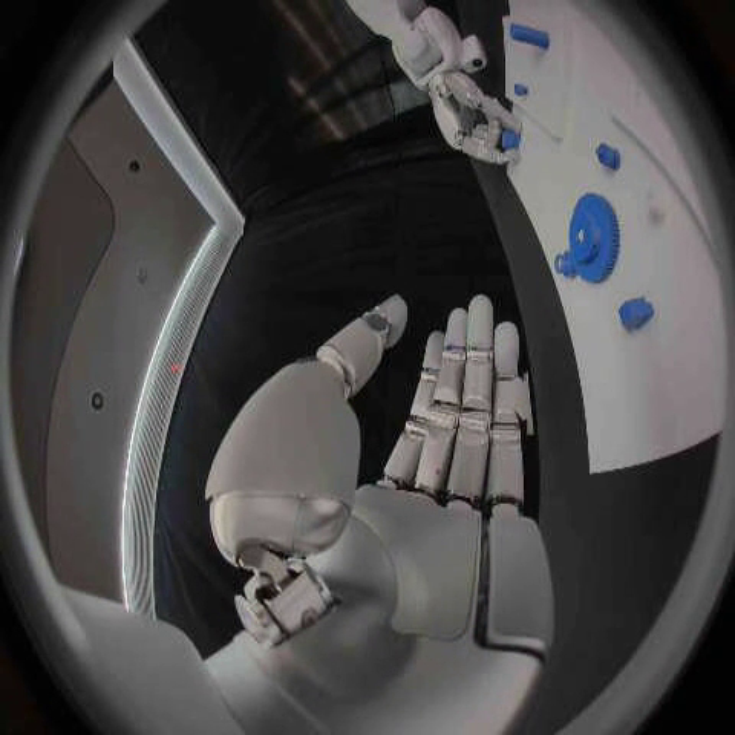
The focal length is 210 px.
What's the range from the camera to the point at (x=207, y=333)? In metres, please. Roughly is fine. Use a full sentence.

In camera coordinates, the point at (x=207, y=333) has a depth of 1.06 m.

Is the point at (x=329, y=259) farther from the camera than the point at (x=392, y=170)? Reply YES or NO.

NO

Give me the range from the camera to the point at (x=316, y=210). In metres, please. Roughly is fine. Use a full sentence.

Relative to the camera, the point at (x=316, y=210) sits at a depth of 1.12 m.

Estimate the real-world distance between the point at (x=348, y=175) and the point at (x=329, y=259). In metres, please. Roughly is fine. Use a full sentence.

The point at (x=329, y=259) lies at a distance from the point at (x=348, y=175) of about 0.69 m.

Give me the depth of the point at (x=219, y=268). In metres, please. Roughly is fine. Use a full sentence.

From the viewpoint of this photo, the point at (x=219, y=268) is 1.26 m away.

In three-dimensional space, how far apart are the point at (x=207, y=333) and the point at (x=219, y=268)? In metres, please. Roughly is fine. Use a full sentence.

Measured in 3D, the distance from the point at (x=207, y=333) to the point at (x=219, y=268) is 0.49 m.

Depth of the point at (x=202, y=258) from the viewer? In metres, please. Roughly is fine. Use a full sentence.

By my estimate, the point at (x=202, y=258) is 1.12 m from the camera.

